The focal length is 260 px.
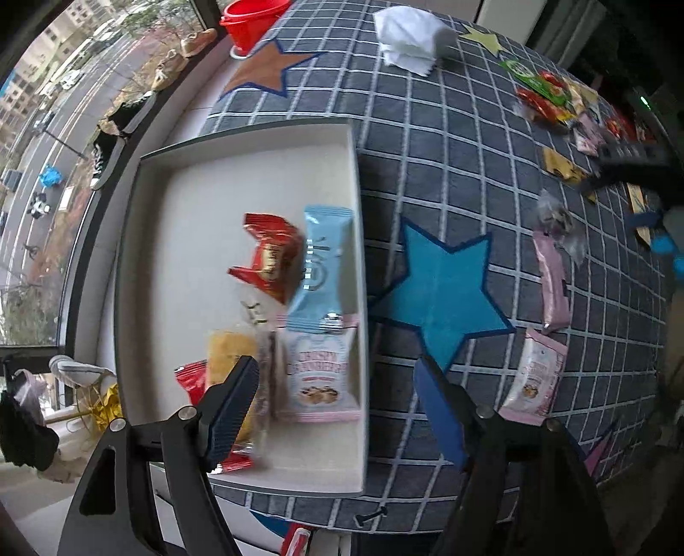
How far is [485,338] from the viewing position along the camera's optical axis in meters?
0.206

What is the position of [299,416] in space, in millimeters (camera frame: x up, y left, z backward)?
(-100, 30, -190)

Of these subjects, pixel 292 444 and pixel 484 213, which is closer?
pixel 292 444

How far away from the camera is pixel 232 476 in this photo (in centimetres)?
17.5

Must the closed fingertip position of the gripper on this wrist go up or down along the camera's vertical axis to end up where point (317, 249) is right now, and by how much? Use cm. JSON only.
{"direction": "up", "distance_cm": 6.7}

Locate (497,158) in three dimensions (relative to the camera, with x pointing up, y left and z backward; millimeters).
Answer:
(148, -179, -225)

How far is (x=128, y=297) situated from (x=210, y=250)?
100mm

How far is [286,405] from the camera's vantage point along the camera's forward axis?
188mm

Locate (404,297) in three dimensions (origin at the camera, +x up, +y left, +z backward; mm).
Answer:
(-6, -56, -213)

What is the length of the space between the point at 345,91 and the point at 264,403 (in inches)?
12.96

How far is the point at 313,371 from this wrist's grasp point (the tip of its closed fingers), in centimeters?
6.2

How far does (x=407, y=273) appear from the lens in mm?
215

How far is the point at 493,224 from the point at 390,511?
299 millimetres

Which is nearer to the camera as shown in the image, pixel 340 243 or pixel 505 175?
pixel 340 243

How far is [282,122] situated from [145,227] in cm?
17.6

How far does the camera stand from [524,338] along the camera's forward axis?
8.00 inches

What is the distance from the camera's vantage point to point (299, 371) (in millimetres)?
185

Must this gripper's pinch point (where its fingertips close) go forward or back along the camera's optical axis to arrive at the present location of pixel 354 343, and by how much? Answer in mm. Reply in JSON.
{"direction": "forward", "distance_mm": 58}

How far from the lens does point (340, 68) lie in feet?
0.806

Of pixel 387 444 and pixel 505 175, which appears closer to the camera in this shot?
pixel 387 444

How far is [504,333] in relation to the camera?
0.674 ft

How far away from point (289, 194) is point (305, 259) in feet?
0.215

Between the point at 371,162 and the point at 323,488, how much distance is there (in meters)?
0.291

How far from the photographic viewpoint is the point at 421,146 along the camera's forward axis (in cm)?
22.9

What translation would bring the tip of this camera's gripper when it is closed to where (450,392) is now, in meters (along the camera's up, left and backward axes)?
(-0.001, -0.041, 0.048)
